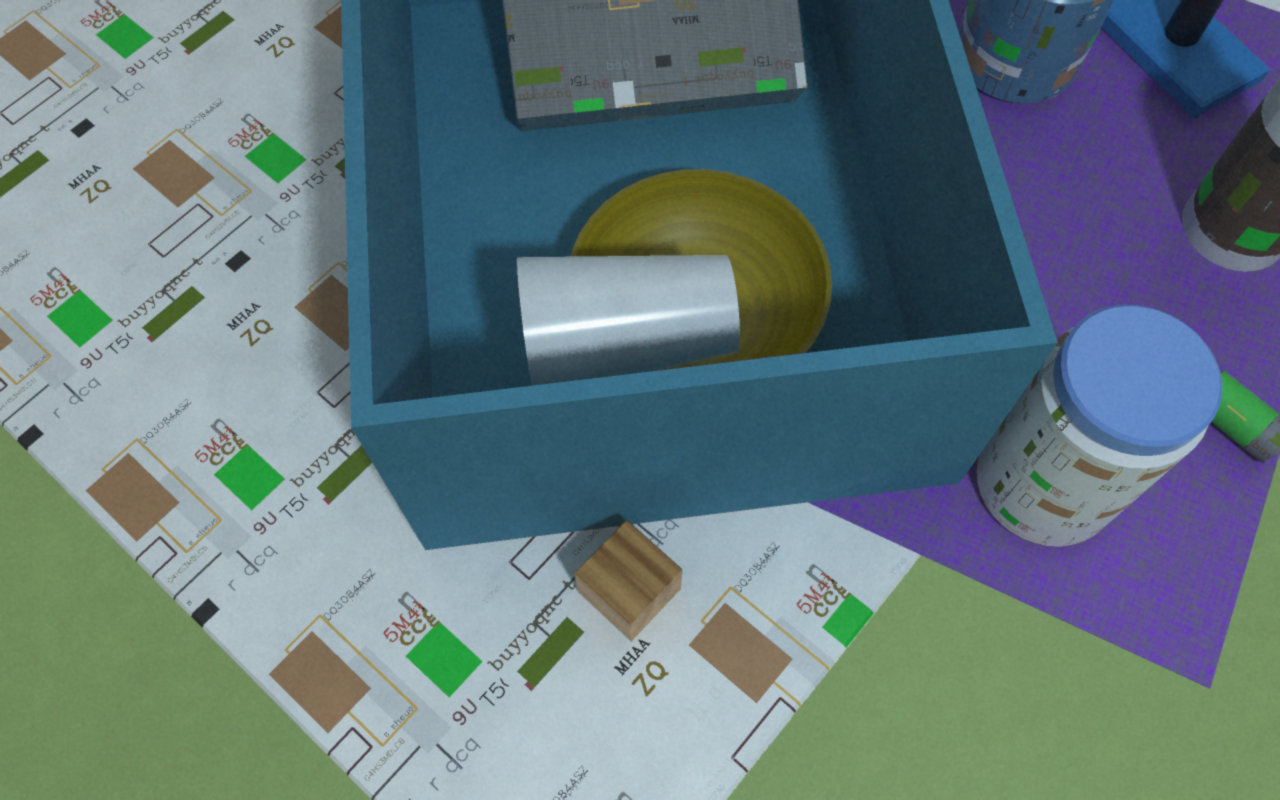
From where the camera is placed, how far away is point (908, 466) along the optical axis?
0.60 m

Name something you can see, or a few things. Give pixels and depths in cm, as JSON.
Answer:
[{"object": "jar", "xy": [1099, 424], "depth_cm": 49.9}, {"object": "cup", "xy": [625, 314], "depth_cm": 56.5}]

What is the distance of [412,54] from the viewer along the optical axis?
76.3 centimetres

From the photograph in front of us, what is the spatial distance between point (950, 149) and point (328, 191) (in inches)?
15.33

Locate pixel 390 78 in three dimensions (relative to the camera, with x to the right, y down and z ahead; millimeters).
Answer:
(-141, -182, 644)

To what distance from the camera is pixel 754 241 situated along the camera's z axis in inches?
27.01

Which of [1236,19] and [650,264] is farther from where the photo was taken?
[1236,19]

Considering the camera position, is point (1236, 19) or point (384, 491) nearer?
point (384, 491)

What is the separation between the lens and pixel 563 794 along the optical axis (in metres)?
0.57

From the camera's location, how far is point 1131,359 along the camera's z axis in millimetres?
511

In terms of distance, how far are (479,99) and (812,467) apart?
1.138 feet

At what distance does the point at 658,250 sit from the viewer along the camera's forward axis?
2.269 feet

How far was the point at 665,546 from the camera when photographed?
0.62 metres

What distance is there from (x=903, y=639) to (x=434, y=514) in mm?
1008

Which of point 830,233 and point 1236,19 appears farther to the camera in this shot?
point 1236,19

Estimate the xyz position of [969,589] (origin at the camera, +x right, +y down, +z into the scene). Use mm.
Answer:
(428, 246, 1475)

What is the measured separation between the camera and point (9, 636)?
146.0 cm

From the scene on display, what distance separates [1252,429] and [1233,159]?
155 mm
